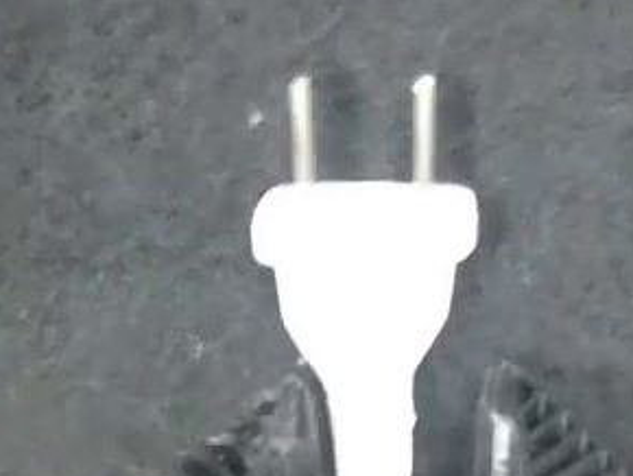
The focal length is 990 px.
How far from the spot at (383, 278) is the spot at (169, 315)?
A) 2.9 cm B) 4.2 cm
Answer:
A)
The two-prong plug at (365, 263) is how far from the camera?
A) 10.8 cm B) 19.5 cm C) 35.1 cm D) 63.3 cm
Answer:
A)
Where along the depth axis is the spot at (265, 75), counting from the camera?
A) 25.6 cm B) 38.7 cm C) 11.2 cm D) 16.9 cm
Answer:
C)
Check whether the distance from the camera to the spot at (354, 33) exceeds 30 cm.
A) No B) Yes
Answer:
A)
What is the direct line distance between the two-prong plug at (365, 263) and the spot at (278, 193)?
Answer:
1.4 cm.
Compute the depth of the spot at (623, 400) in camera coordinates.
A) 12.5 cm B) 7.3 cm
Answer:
A)
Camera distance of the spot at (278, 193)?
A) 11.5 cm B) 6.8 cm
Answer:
A)
